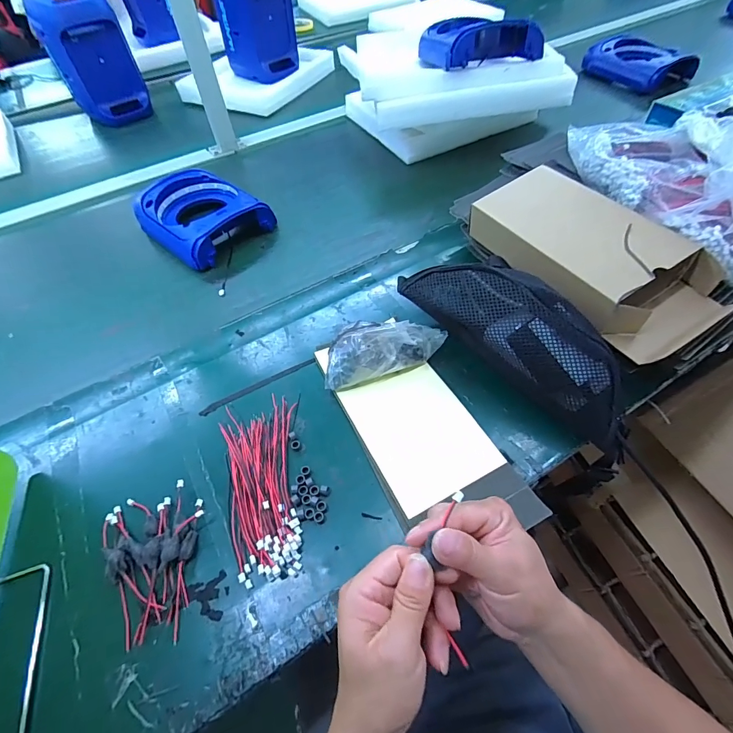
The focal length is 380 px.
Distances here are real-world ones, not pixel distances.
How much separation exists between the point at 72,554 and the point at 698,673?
3.012ft

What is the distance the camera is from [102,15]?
79.3 cm

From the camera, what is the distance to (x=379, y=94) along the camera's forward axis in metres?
0.67

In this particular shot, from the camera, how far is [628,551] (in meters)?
0.69

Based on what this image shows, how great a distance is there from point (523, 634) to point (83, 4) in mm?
1229

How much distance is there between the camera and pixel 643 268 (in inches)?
16.07

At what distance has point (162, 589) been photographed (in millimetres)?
351

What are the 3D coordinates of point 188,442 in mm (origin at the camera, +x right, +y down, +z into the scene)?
(-206, 88, 443)

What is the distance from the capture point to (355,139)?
86.8 cm

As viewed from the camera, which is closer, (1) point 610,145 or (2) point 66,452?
(2) point 66,452

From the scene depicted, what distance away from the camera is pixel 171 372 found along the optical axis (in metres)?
0.50

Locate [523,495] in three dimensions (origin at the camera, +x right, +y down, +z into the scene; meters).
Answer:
(0.156, 0.128, 0.380)

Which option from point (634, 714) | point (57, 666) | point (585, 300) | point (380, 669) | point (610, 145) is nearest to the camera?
point (380, 669)

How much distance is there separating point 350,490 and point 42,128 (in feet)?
3.72

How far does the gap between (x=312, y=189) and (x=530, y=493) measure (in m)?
0.70

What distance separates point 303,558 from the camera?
0.36 metres

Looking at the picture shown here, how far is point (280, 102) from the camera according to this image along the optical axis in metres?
0.93

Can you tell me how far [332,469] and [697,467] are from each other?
876mm

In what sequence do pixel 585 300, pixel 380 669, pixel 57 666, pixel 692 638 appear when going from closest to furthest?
1. pixel 380 669
2. pixel 57 666
3. pixel 585 300
4. pixel 692 638

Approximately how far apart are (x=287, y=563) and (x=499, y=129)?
0.91 meters

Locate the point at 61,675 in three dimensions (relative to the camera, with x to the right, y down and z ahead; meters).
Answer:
(-0.253, 0.257, 0.319)

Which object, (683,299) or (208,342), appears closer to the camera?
(683,299)

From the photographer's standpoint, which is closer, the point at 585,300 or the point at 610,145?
the point at 585,300
